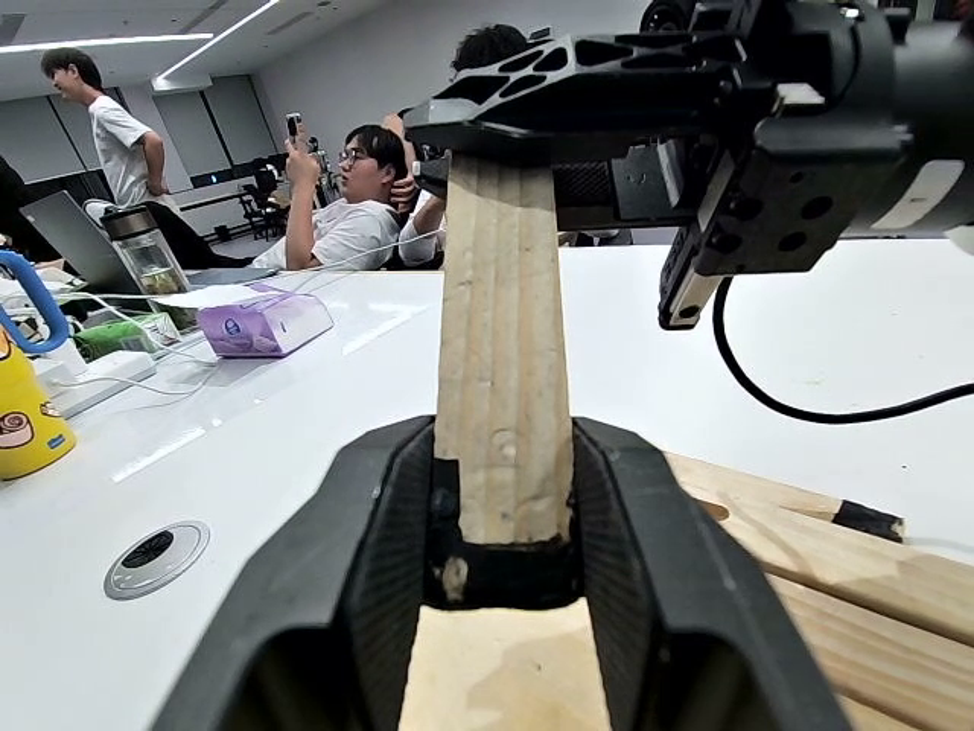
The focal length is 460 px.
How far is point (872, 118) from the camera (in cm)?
10.7
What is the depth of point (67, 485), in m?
0.392
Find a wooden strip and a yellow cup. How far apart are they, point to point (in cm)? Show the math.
Wooden strip: pixel (502, 411), depth ≈ 9.2 cm
Yellow cup: pixel (35, 434), depth ≈ 42.5 cm
Difference in the image plane ≈ 43.2 cm
Depth difference = 42.5 - 9.2 = 33.3 cm
Straight-line distance = sqrt(difference in the image plane^2 + depth difference^2) = sqrt(43.2^2 + 33.3^2) = 54.5 cm
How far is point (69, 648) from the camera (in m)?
0.235
